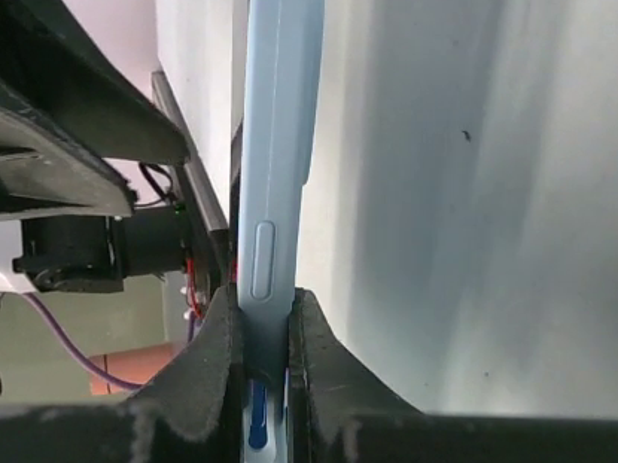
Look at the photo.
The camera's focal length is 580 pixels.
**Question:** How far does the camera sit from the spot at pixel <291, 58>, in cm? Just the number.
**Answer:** 10.3

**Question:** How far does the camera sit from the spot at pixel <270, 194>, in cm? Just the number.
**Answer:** 11.1

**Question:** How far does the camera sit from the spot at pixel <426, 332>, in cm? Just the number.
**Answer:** 17.1

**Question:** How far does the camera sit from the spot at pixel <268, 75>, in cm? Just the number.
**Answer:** 10.3

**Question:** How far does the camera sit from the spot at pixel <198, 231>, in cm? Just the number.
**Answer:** 50.2

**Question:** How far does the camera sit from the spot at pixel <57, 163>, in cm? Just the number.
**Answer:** 18.7

